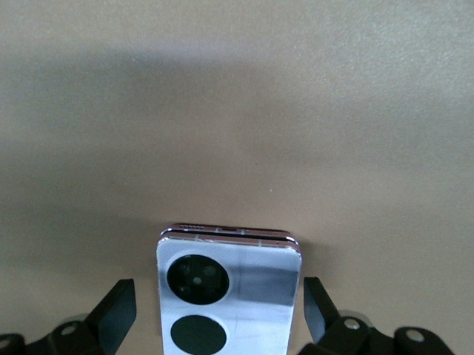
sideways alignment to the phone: right: 0.5cm
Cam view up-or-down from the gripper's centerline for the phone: up
